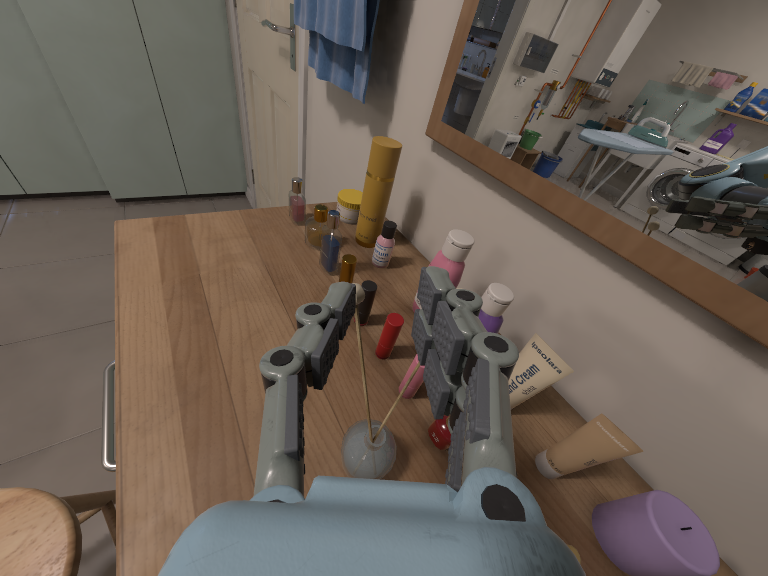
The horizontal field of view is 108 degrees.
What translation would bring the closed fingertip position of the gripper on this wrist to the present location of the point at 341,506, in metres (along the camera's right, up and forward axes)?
(-0.008, -0.029, -0.095)

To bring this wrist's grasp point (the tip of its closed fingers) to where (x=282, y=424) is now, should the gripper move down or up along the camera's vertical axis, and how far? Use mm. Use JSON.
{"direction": "down", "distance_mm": 27}

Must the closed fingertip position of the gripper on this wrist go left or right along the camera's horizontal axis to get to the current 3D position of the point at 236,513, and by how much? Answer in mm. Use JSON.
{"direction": "left", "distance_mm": 25}

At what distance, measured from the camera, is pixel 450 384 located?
0.11 meters

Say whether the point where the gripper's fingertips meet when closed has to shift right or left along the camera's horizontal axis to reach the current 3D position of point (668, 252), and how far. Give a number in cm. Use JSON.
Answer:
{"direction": "right", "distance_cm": 25.9}

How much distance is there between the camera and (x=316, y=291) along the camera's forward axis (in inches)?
17.05

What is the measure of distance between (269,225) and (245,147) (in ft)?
5.06

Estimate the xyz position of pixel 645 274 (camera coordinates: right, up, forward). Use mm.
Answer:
(271, 14, 288)

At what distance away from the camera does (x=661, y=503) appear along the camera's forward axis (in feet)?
0.82

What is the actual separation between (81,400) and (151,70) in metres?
1.47

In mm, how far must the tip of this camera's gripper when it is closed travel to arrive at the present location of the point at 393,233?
334

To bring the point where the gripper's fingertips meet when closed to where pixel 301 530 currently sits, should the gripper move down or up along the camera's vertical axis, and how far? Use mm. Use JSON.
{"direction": "down", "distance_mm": 28}

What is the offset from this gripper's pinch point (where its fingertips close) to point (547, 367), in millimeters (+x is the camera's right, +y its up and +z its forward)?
(168, -71, 142)

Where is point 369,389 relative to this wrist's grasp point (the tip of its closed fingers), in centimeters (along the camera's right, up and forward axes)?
(-1.8, -11.3, 19.2)

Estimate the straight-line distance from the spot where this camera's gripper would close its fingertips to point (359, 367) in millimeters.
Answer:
232

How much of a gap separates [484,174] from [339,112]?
0.48 meters

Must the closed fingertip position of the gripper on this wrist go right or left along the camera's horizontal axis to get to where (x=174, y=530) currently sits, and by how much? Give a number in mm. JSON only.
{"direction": "left", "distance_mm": 166}

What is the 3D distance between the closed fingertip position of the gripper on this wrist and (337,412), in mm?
215

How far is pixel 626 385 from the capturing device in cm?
32.6

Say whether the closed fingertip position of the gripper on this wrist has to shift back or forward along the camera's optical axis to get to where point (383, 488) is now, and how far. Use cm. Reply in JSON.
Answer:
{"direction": "back", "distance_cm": 9.1}
